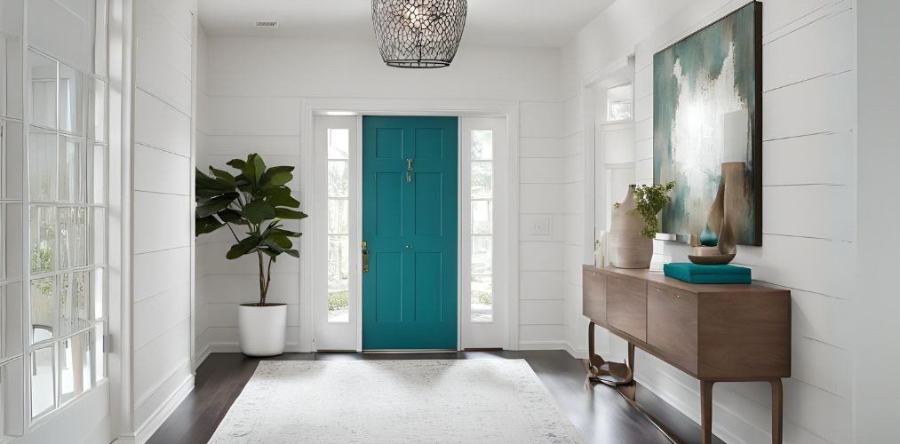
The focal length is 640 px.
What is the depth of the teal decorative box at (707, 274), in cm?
282.4
